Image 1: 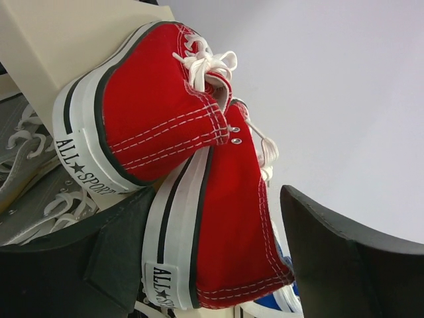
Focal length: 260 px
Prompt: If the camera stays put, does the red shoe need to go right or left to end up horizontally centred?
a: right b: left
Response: a

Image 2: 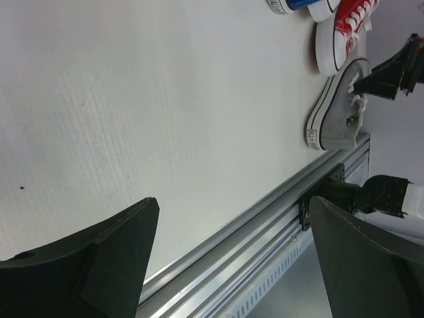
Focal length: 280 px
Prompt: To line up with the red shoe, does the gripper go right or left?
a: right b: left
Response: a

